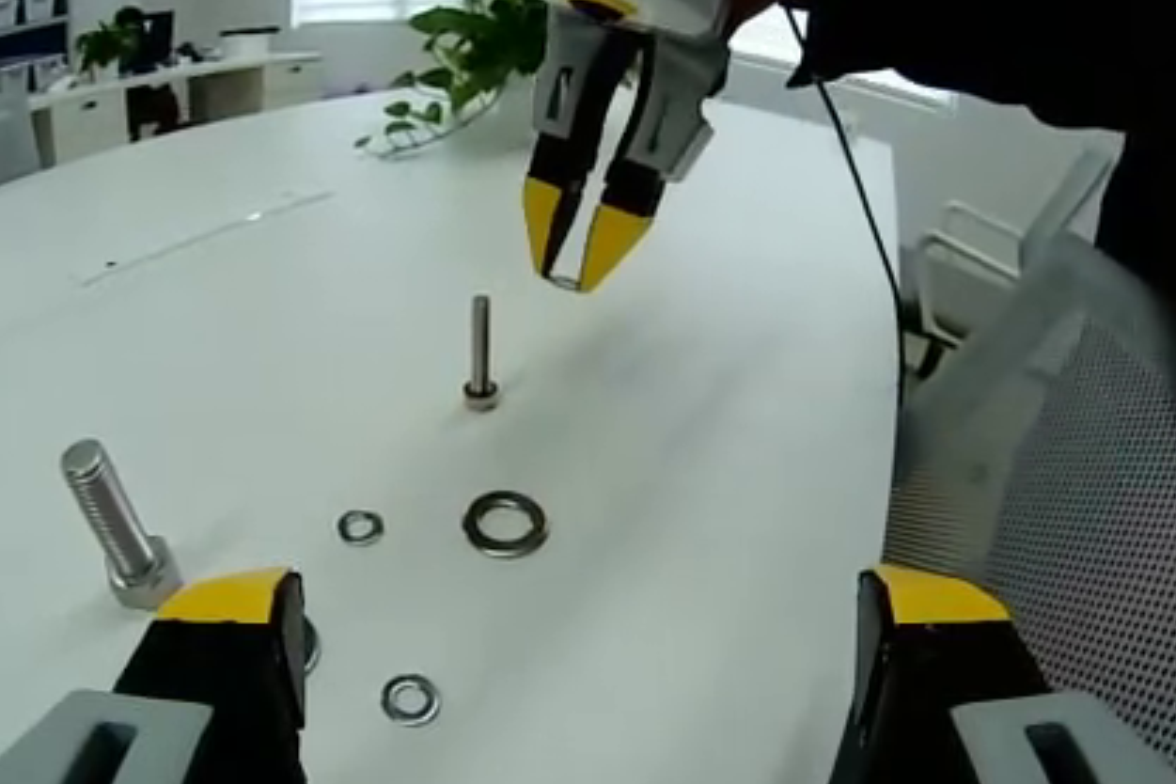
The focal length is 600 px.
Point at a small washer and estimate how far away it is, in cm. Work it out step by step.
Position in the image: (489, 503)
Endpoints: (463, 524), (545, 524)
Size in pixels = 545 - 463 = 82 px
True size ≈ 3.4 cm
Distance from the camera = focal length × true size / size in pixels = 600 × 3.4 / 82 = 24.9 cm
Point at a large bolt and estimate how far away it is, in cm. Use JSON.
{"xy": [145, 576], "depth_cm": 17.0}
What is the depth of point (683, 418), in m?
0.32
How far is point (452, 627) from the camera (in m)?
0.19
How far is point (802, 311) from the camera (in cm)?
45.7
